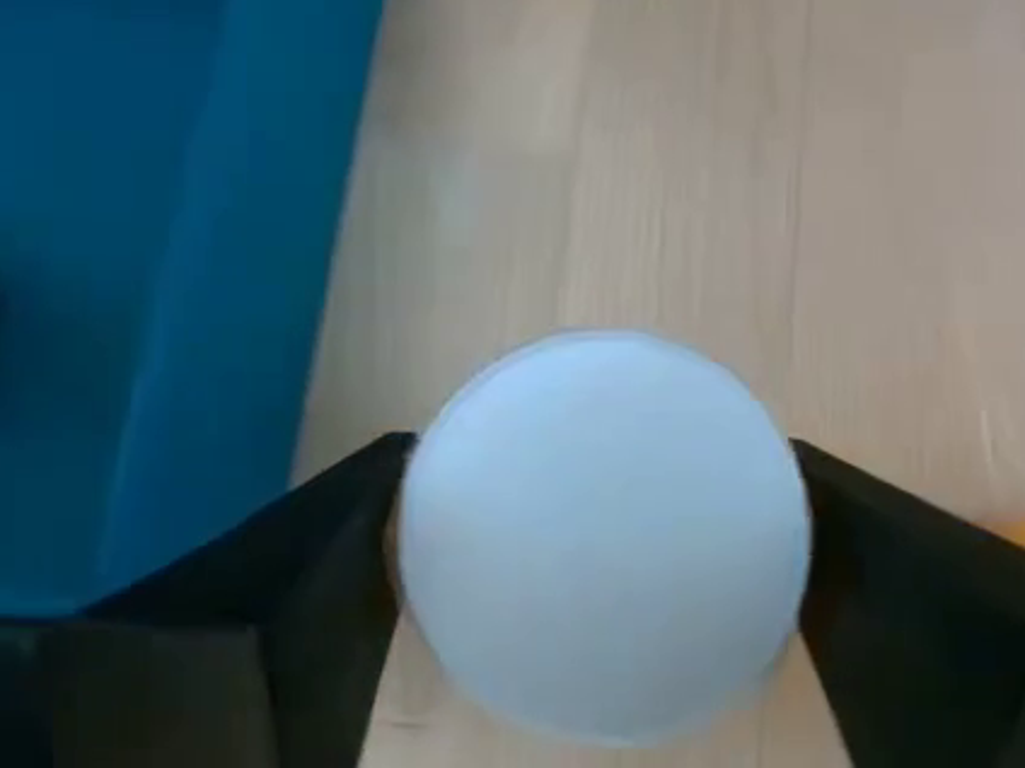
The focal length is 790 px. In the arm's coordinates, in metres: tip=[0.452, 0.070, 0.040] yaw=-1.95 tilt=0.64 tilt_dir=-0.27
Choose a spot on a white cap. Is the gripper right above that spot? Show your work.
White cap: at (605, 534)
Where the gripper would land: (596, 477)
Gap right in the image ~ 0.001 m
Gap up in the image ~ -0.009 m
Image right, in the arm's axes = (cos(yaw), sin(yaw)) = (cos(-1.95), sin(-1.95)) = (-0.370, -0.929)
Image up, in the arm's axes = (-sin(yaw), cos(yaw)) = (0.929, -0.370)
Move = gap right * image right + gap up * image up = 0.001 * (-0.370, -0.929) + (-0.009) * (0.929, -0.370) = (-0.009, 0.002) m
New position = tip + move = (0.452, 0.070) + (-0.009, 0.002) = (0.443, 0.072) m
Distance to move = sqrt((-0.009)**2 + 0.002**2) = 0.009 m
Lined up (within 0.02 m)? 0.009 < 0.02, so yes
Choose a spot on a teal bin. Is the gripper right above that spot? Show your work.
Teal bin: at (59, 71)
Where the gripper would land: (596, 477)
Gap right in the image ~ -0.122 m
Gap up in the image ~ 0.100 m
Image right, in the arm's axes = (cos(yaw), sin(yaw)) = (cos(-1.95), sin(-1.95)) = (-0.370, -0.929)
Image up, in the arm's axes = (-sin(yaw), cos(yaw)) = (0.929, -0.370)
Move = gap right * image right + gap up * image up = -0.122 * (-0.370, -0.929) + 0.100 * (0.929, -0.370) = (0.138, 0.076) m
New position = tip + move = (0.452, 0.070) + (0.138, 0.076) = (0.590, 0.146) m
Distance to move = sqrt(0.138**2 + 0.076**2) = 0.158 m
Lined up (within 0.02 m)? 0.158 >= 0.02, so no
